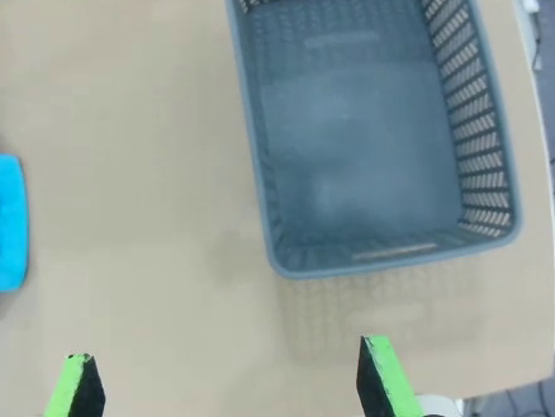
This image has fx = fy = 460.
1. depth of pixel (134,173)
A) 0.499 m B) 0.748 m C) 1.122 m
A) 0.499 m
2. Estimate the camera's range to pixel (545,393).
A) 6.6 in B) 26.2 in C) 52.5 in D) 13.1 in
C) 52.5 in
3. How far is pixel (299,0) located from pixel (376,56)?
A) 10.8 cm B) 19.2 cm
A) 10.8 cm
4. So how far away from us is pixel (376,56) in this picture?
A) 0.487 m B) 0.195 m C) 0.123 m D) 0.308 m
A) 0.487 m
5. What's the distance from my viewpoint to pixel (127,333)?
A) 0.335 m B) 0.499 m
B) 0.499 m
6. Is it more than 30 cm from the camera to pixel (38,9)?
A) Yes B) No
A) Yes
